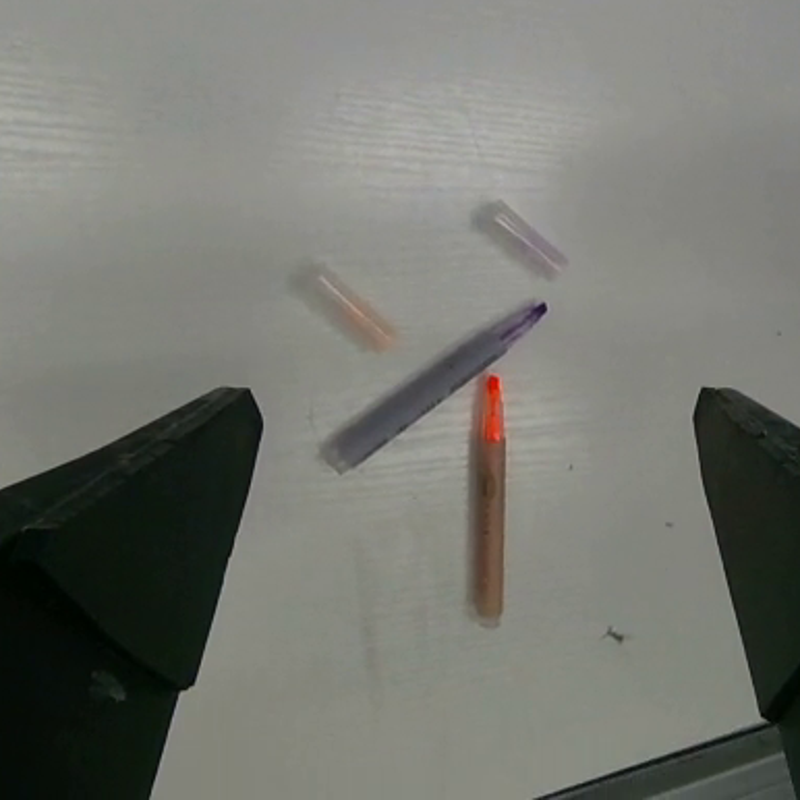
After a forward step of 8 cm, would the gripper's fingertips sit beyond the orange pen seen at x=492, y=394?
A: No
B: Yes
A

Say the robot moves its gripper 5.9 cm forward in the direction it's pointing. Would the fingertips end up past where they'd be level with the grey pen seen at x=483, y=349?
A: No
B: Yes
A

